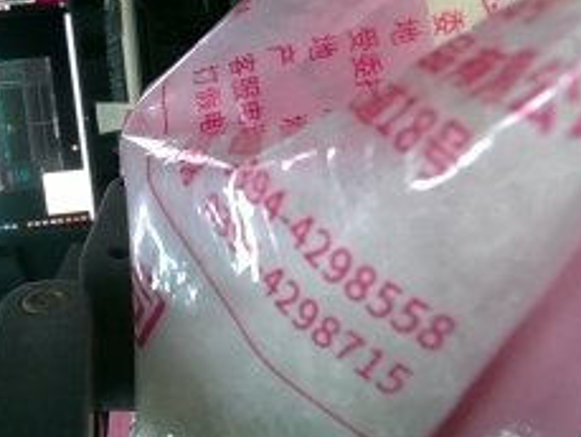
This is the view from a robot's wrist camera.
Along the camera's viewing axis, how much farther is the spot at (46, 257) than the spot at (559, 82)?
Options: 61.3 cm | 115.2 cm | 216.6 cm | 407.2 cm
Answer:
216.6 cm
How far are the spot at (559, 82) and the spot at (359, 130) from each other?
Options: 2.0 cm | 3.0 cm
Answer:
2.0 cm
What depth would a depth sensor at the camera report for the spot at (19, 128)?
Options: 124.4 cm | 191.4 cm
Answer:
191.4 cm
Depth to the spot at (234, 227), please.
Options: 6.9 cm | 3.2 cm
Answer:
6.9 cm
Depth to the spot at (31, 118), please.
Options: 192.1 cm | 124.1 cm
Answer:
192.1 cm
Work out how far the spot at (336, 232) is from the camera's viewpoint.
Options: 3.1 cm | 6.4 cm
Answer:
6.4 cm
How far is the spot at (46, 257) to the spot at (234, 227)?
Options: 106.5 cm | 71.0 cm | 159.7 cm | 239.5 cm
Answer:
239.5 cm
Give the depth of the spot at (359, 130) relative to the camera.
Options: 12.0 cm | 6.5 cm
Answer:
6.5 cm
